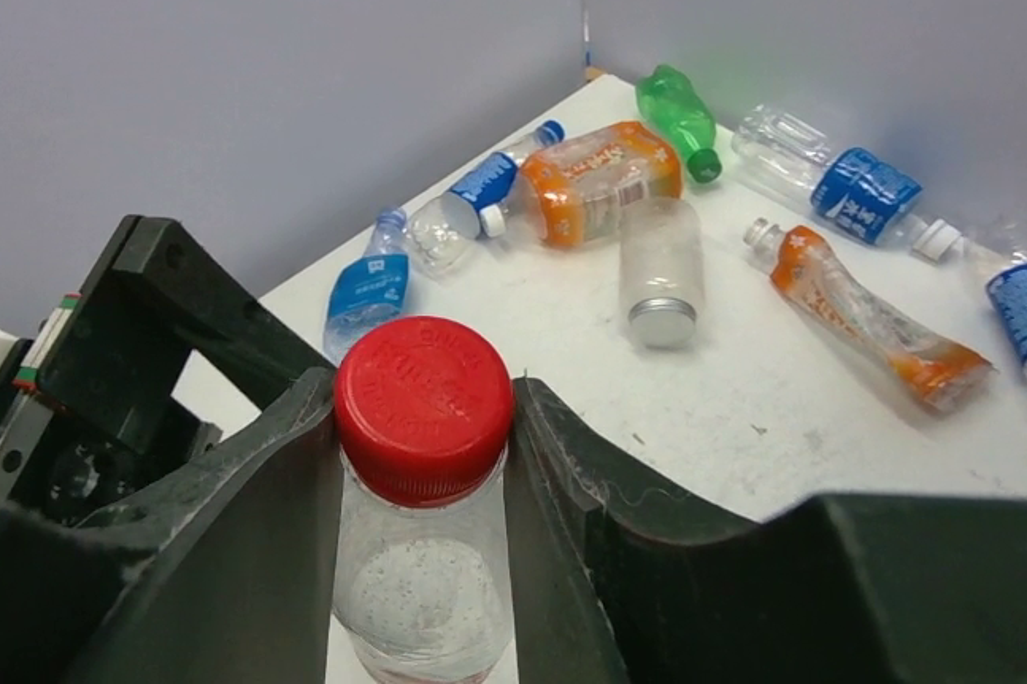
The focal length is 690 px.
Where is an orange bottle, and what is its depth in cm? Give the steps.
Location: (613, 167)
Edge pixels: (521, 214), (675, 154)
Apparent span = √((675 - 521)² + (214 - 154)²) = 165 px
Actual span ≈ 15.7 cm
Depth = focal length × actual span / apparent span = 690 × 15.7 / 165 = 65.7 cm
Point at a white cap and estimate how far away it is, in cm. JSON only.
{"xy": [940, 235], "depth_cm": 58.2}
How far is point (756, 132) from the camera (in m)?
0.668
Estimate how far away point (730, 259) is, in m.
0.649
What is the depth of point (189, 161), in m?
0.666
